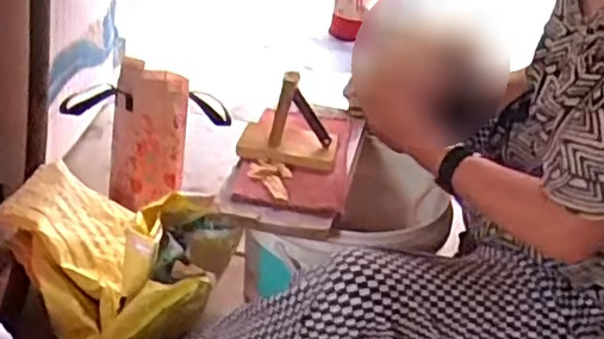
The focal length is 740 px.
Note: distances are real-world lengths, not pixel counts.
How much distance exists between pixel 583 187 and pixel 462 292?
0.18 meters

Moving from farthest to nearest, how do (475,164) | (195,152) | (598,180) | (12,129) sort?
(195,152) > (12,129) > (475,164) > (598,180)

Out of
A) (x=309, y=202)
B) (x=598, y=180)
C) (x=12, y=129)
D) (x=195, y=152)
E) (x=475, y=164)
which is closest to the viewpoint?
(x=598, y=180)

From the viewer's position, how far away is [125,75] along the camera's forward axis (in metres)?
1.35

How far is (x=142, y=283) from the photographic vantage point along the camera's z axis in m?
1.05

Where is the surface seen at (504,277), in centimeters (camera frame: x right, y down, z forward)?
(24.4, 13.0, 89.1)

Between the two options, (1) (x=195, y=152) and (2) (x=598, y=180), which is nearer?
(2) (x=598, y=180)

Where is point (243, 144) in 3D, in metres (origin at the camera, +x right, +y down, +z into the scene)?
(-0.085, -0.037, 1.082)

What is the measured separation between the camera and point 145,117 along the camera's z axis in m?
1.33

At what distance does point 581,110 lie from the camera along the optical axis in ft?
2.58

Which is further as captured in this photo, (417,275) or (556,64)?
(556,64)

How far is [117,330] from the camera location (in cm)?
105.7

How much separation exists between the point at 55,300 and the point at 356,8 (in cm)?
144.4

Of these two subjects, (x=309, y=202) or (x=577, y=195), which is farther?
(x=309, y=202)

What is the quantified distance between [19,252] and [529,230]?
762 millimetres

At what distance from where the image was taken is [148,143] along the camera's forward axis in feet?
4.38

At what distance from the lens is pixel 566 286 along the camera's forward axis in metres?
0.92

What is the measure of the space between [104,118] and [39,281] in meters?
0.63

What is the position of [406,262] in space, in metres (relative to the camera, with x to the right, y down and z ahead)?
(0.118, 0.104, 0.836)

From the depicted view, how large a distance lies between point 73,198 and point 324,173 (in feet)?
1.36

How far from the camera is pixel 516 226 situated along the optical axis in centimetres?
82.9

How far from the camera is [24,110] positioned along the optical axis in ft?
4.29

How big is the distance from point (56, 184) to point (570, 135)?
0.78 metres
